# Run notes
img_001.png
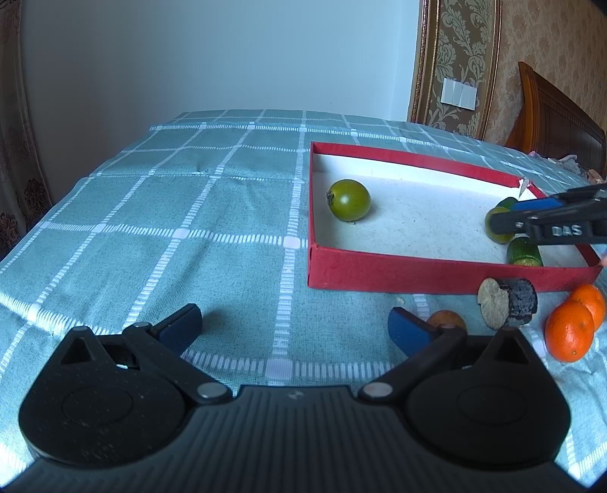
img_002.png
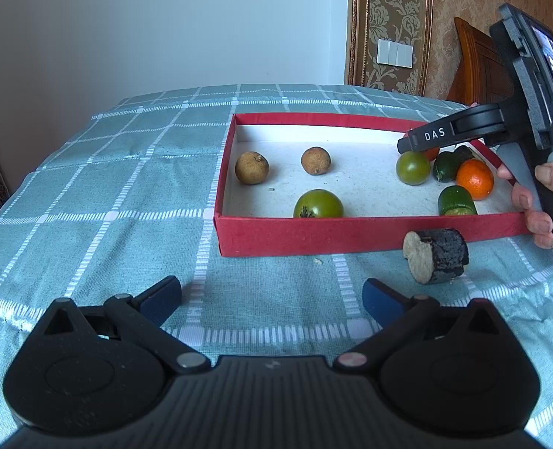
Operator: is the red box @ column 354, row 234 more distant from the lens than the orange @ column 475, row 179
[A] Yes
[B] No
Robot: [B]
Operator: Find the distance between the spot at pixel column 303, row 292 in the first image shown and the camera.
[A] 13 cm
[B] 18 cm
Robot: [B]
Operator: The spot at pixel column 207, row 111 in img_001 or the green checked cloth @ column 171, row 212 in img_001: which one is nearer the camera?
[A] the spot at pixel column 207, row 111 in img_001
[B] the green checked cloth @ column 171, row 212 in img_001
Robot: [B]
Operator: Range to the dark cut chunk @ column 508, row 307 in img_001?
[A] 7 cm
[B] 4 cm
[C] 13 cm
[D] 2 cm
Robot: [C]
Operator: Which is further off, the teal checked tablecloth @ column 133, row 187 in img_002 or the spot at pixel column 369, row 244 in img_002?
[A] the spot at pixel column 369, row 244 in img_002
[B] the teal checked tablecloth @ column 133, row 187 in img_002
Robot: [B]
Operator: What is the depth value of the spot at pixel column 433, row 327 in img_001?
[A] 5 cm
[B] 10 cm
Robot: [B]
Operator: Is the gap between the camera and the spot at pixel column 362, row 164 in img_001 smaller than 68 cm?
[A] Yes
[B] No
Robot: [A]
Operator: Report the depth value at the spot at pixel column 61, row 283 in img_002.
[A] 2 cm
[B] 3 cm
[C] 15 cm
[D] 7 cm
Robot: [C]
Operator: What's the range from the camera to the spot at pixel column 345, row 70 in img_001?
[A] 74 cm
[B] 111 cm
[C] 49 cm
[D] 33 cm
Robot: [A]
